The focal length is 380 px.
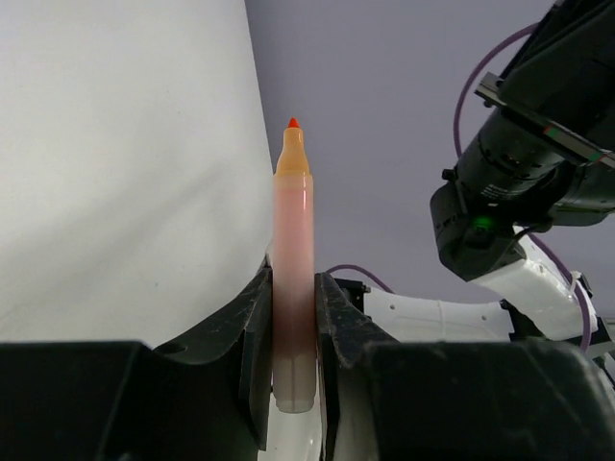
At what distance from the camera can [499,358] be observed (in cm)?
3.4

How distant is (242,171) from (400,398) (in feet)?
1.645

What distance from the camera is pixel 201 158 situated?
390mm

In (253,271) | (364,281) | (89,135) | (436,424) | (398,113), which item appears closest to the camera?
(436,424)

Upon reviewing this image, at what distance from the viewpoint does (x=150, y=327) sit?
28.9 cm

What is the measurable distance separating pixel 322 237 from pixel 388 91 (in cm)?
30.6

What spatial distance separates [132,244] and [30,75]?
4.71 inches

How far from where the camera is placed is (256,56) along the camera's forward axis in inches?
25.42

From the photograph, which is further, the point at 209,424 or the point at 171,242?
the point at 171,242

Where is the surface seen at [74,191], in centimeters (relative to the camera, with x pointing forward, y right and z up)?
(22.2, -14.0, 2.6)

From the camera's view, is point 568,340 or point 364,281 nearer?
point 568,340

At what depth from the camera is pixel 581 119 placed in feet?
0.564

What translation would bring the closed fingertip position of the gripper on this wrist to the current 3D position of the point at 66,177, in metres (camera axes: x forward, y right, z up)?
(0.067, -0.136, 0.050)

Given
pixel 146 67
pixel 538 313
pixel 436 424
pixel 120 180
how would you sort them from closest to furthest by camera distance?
pixel 436 424 → pixel 120 180 → pixel 146 67 → pixel 538 313

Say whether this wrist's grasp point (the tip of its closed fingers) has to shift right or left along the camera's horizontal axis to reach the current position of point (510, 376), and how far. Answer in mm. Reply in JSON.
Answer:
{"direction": "right", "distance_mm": 24}

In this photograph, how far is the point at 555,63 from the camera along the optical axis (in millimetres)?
165

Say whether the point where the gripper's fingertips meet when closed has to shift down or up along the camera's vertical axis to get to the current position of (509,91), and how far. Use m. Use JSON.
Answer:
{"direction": "up", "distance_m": 0.087}

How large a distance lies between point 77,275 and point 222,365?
218mm

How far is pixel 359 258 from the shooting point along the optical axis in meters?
0.788

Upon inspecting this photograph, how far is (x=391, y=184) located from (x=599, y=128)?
1.783 ft

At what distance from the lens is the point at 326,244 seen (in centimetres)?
78.4

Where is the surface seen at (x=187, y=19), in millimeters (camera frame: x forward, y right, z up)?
(373, -123, 217)

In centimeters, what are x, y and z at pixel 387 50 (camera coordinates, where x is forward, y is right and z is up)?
(61.5, 12.7, 30.6)

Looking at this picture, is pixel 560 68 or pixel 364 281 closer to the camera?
pixel 560 68

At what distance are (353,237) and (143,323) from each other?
53.6 cm

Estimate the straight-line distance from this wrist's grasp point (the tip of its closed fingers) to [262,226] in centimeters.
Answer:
44.8

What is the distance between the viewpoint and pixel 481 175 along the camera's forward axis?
27.3 centimetres
